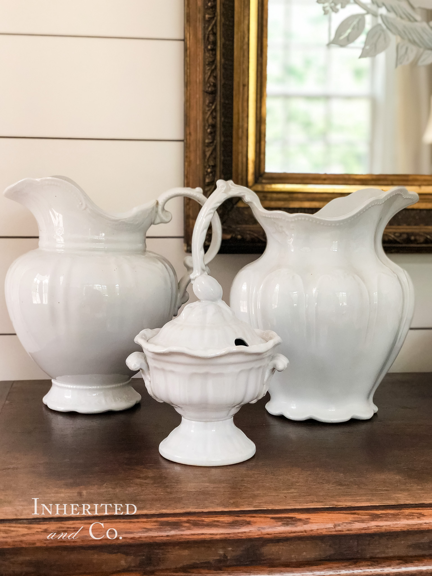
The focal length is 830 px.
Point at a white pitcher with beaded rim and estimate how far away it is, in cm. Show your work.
Position in the image: (325, 299)
Endpoints: (311, 215), (342, 420)
Apparent size = sqrt((342 - 311)**2 + (420 - 215)**2) = 207 px
Physical size ~ 25.9 cm
Depth = focal length * physical size / apparent size = 830 * 25.9 / 207 = 103.9 cm
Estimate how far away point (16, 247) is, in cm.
125.6
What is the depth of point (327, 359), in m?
1.026
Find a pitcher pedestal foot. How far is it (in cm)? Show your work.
Position in the image: (322, 410)
Endpoints: (265, 409), (376, 411)
Apparent size = sqrt((376 - 265)**2 + (411 - 409)**2) = 111 px
Physical size ~ 14.1 cm
Depth = focal length * physical size / apparent size = 830 * 14.1 / 111 = 105.4 cm
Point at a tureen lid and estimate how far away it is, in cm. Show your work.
Position in the image: (208, 323)
Endpoints: (155, 331), (274, 334)
Apparent size = sqrt((274 - 155)**2 + (334 - 331)**2) = 119 px
Physical size ~ 13.4 cm
Depth = focal length * physical size / apparent size = 830 * 13.4 / 119 = 93.5 cm
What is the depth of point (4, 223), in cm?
125.1
